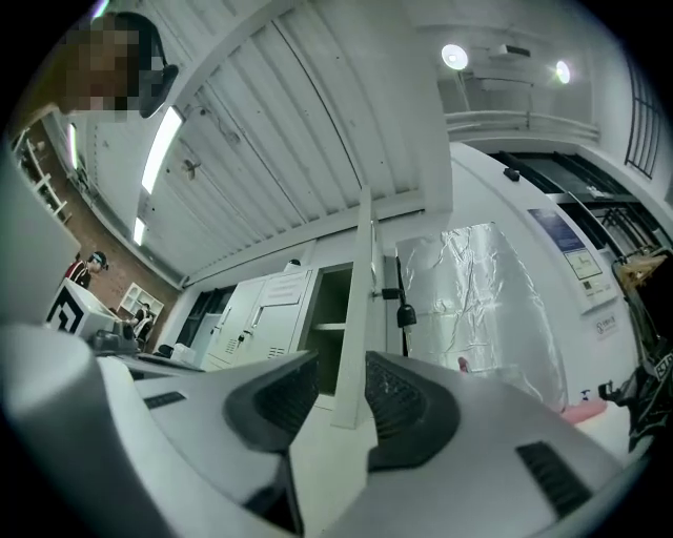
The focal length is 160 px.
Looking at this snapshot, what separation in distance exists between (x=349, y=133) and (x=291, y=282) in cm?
122.6

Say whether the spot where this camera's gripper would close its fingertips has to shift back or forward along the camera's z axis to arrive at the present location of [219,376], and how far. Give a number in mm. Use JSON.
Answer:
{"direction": "back", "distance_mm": 54}

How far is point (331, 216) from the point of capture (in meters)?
1.62

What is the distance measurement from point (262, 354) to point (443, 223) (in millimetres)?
1375

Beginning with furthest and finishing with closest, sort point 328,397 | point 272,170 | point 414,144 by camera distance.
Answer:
point 272,170
point 414,144
point 328,397

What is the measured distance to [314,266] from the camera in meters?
0.64

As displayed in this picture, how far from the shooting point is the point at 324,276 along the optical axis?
628 millimetres

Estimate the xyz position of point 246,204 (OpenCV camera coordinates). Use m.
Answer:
(-1.090, -0.777, 1.637)

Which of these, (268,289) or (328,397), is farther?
(268,289)

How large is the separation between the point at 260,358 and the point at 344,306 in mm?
428

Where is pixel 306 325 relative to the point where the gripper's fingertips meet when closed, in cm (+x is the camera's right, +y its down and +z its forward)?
(-9.8, 12.3, 38.3)

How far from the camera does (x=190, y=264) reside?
9.597 ft

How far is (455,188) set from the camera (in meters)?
1.25

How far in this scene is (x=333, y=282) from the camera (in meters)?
0.65

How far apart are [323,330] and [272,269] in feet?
5.93

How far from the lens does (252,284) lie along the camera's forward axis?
78.3 centimetres

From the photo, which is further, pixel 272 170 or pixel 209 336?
pixel 209 336

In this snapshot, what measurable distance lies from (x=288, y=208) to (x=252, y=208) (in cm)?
46.8

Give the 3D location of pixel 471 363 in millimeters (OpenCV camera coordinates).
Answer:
(313, 220, 279)

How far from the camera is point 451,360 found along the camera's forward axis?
1.005ft

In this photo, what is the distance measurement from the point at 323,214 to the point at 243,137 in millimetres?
1105

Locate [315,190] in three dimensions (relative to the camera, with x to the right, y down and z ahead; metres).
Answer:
(-0.229, -0.782, 1.455)

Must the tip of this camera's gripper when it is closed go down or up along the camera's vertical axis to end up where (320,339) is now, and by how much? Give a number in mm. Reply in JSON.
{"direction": "down", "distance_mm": 190}

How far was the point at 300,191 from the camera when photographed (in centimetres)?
147.9

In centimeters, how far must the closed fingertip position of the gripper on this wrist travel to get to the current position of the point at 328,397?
31.9

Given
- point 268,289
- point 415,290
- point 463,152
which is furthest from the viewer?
point 463,152
